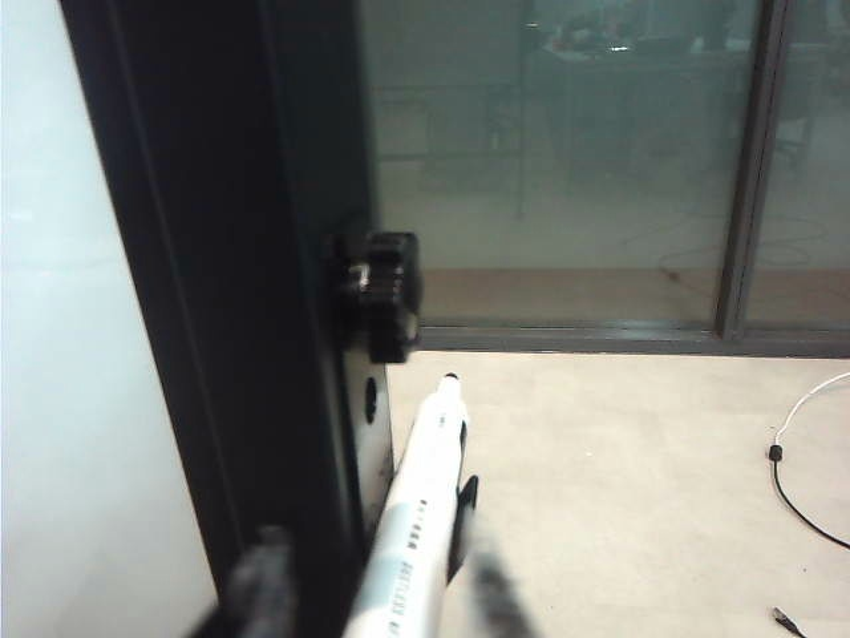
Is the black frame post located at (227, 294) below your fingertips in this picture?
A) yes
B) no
B) no
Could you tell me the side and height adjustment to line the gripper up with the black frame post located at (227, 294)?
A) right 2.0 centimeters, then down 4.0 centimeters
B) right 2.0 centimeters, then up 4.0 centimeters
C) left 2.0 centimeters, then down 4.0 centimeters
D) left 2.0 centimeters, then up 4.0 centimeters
D) left 2.0 centimeters, then up 4.0 centimeters
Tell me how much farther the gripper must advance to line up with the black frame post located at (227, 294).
1.2 centimeters
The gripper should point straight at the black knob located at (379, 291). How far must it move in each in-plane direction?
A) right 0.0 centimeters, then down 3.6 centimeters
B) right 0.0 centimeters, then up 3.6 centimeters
B) right 0.0 centimeters, then up 3.6 centimeters
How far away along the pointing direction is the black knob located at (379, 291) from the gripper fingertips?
2.0 centimeters
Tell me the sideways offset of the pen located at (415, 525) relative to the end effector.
Right 0.5 centimeters
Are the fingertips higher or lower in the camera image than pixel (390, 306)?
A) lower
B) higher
A) lower
